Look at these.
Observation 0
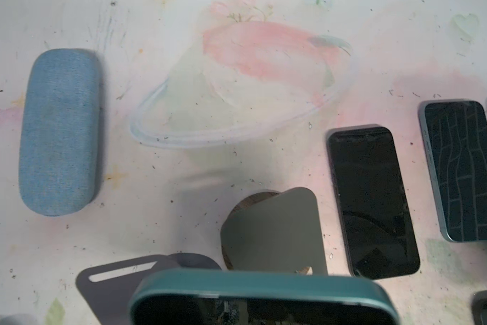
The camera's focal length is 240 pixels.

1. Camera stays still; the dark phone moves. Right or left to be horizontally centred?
left
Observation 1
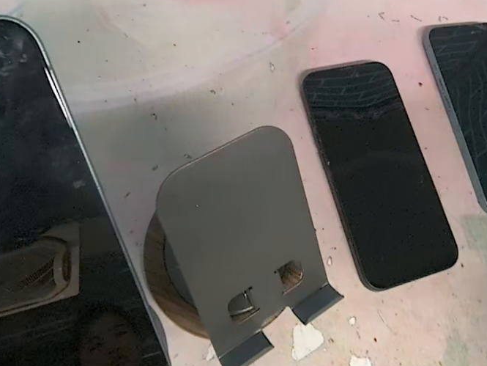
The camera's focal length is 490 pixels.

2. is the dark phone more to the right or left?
right
